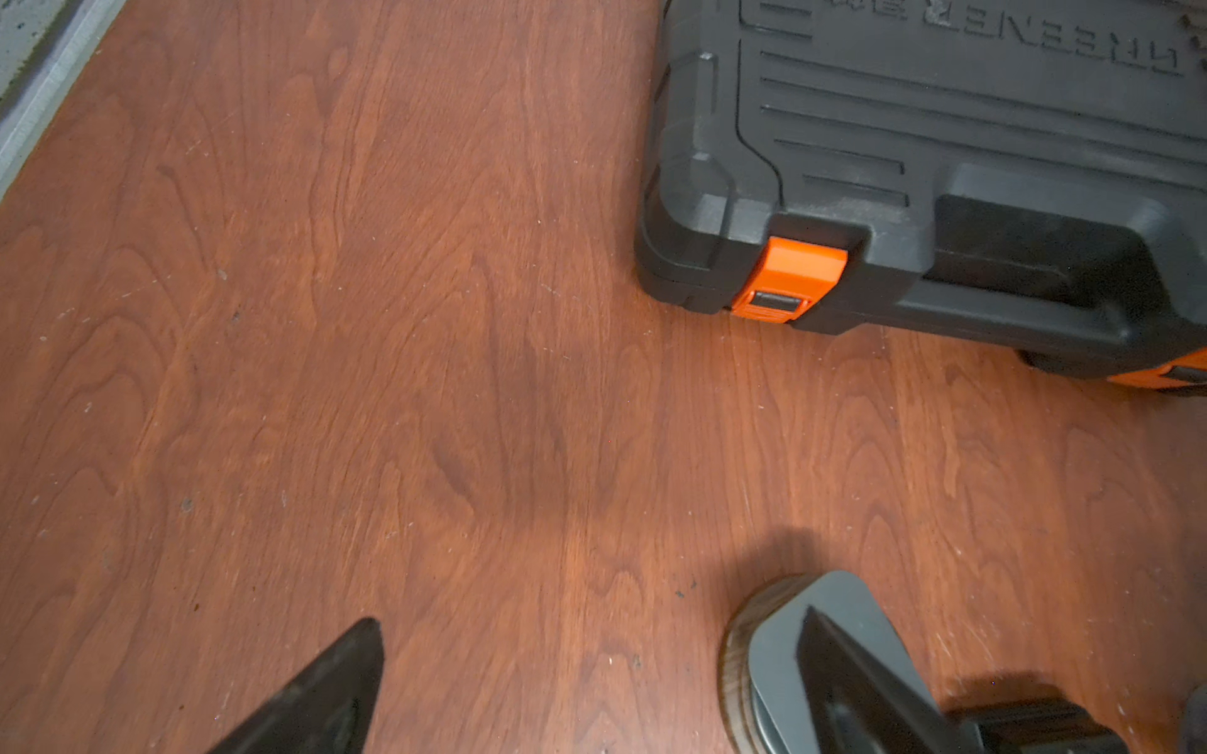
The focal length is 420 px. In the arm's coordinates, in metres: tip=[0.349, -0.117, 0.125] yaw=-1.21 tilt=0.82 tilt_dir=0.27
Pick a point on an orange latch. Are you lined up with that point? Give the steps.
Orange latch: pixel (798, 271)
Spot straight below the gripper: (572, 587)
Gap right in the image ~ 0.100 m
Gap up in the image ~ 0.129 m
Image right, in the arm's axes = (cos(yaw), sin(yaw)) = (cos(-1.21), sin(-1.21)) = (0.353, -0.936)
Image up, in the arm's axes = (-sin(yaw), cos(yaw)) = (0.936, 0.353)
Move = gap right * image right + gap up * image up = 0.100 * (0.353, -0.936) + 0.129 * (0.936, 0.353) = (0.156, -0.048) m
Target = tip + move = (0.349, -0.117) + (0.156, -0.048) = (0.505, -0.165) m
Distance to move = sqrt(0.156**2 + (-0.048)**2) = 0.163 m
Lined up (within 0.02 m)? 0.163 >= 0.02, so no
